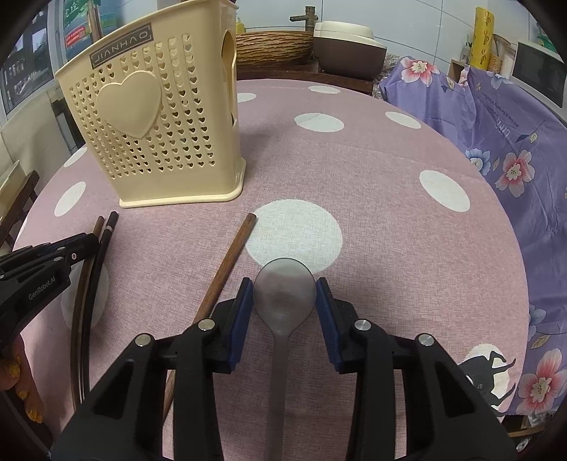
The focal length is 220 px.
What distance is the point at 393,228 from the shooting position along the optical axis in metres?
0.160

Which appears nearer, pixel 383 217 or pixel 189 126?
pixel 189 126

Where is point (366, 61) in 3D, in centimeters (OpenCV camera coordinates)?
(24.3, -49.2, 46.8)

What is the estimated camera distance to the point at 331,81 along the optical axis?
0.549 metres

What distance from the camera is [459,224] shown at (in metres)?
0.162

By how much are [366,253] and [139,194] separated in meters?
0.199

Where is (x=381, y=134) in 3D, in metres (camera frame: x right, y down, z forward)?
(0.138, -0.134, 0.267)

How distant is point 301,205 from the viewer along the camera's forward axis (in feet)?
0.571

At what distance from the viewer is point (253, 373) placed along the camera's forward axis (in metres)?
0.097

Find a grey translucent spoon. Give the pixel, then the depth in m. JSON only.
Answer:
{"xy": [283, 294], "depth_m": 0.120}

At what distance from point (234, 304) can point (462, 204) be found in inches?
9.62

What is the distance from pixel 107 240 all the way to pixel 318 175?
8.09 inches

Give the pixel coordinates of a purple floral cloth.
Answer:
(513,141)

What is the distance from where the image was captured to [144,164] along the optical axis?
0.469 feet

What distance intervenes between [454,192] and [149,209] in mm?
323

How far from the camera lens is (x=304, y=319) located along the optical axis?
11.4cm

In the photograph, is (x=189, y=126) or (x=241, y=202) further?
(x=241, y=202)

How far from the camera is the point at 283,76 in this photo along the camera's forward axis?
1.858ft

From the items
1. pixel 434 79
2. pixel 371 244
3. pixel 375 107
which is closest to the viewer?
pixel 371 244
